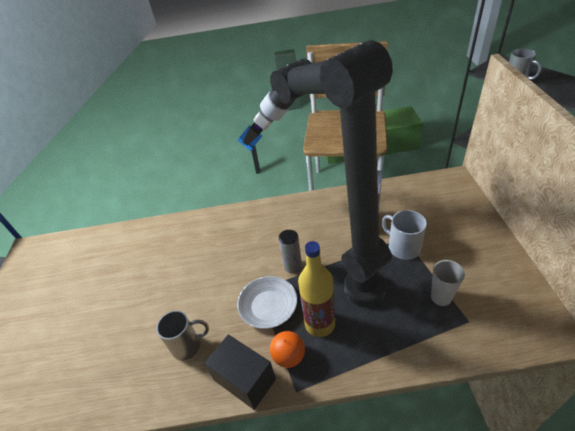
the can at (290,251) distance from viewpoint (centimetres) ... 105
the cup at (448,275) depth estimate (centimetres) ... 99
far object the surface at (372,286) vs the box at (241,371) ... surface at (372,286)
